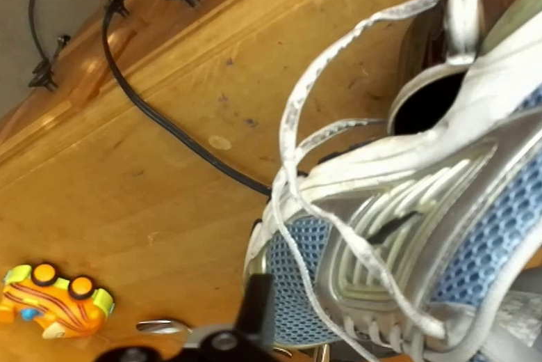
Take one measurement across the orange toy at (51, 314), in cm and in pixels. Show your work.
Actual size: about 7.6 cm
Edge pixels: (43, 337), (65, 277)
Apparent size = sqrt((65 - 43)^2 + (337 - 277)^2) = 64 px
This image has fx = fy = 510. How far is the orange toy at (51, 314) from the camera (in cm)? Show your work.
Distance from the camera = focal length * actual size / apparent size = 510 * 7.6 / 64 = 60.6 cm
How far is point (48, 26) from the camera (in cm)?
125.7
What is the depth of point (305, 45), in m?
0.304
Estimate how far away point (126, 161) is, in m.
0.422
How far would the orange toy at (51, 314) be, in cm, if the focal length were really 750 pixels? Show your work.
Distance from the camera = focal length * actual size / apparent size = 750 * 7.6 / 64 = 89.1 cm
